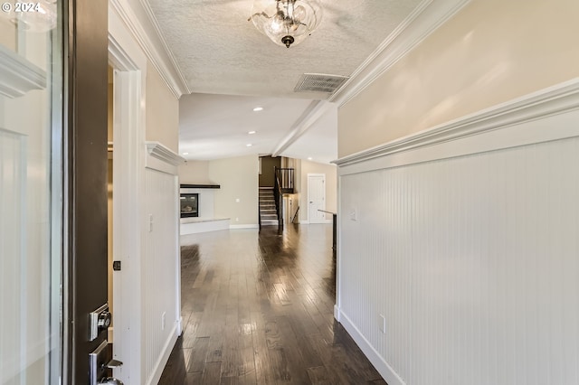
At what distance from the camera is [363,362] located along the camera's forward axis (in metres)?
2.22

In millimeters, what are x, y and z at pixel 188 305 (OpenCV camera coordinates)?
(-1189, 1328, 3332)

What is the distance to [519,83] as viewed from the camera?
1076 millimetres

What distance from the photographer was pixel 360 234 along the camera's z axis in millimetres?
2393

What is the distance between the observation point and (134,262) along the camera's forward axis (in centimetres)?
166

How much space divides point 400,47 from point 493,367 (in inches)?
70.2

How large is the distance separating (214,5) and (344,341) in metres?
2.70

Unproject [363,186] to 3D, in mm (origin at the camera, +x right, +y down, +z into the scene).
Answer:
(609, -49, 2336)

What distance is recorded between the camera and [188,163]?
10000 millimetres

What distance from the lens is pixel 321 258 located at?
577 cm

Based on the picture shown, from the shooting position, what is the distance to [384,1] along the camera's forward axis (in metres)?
1.46

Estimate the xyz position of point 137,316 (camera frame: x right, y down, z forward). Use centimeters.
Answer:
(-90, 73, 166)

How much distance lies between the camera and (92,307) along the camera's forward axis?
2.25 ft

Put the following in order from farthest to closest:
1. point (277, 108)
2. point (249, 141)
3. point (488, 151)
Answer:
point (249, 141)
point (277, 108)
point (488, 151)

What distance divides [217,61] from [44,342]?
79.2 inches

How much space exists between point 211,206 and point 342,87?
839 cm

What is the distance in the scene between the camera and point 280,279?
4328 mm

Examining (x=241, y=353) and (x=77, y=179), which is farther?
(x=241, y=353)

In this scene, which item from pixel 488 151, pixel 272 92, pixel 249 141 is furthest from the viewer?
pixel 249 141

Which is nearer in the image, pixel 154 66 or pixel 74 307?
pixel 74 307

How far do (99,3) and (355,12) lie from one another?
1293 millimetres

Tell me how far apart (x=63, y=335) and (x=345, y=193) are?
2.39 m

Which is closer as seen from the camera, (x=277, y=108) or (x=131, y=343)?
(x=131, y=343)
